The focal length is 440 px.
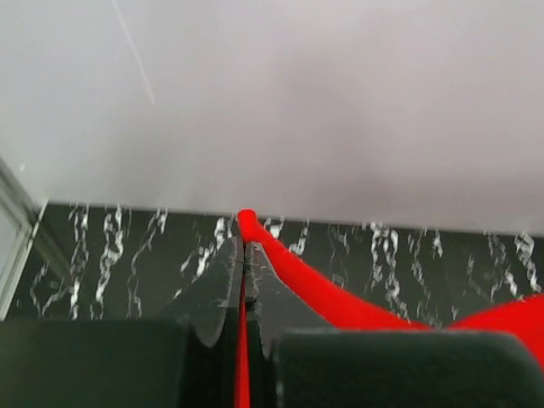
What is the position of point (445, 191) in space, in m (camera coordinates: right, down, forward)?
(0.230, -0.017, 0.590)

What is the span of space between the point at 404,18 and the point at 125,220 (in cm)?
46.2

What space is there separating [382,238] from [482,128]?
0.748ft

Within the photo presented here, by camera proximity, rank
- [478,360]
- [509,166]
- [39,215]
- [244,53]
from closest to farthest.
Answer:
[478,360] → [244,53] → [509,166] → [39,215]

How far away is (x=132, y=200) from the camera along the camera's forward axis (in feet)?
2.095

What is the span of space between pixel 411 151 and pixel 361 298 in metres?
0.212

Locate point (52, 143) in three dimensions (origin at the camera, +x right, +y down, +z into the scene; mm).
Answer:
(-273, -75, 528)

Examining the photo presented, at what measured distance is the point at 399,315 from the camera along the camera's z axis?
59.5cm

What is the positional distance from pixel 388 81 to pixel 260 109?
0.133m

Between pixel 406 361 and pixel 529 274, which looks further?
pixel 529 274

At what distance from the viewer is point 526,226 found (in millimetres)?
661

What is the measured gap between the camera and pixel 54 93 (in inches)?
17.93

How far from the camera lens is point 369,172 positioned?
56.1cm

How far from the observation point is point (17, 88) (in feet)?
1.473

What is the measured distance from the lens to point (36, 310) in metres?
0.558

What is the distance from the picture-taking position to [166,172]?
0.575 m

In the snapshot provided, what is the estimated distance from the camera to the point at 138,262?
0.606m

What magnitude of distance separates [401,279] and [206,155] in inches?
12.67

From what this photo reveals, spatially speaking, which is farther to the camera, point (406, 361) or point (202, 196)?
point (202, 196)

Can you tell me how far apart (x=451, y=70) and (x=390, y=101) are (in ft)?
0.208

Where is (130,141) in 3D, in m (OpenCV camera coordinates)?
(-0.170, -0.076, 0.519)

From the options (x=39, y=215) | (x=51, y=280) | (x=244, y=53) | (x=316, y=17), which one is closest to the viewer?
(x=316, y=17)
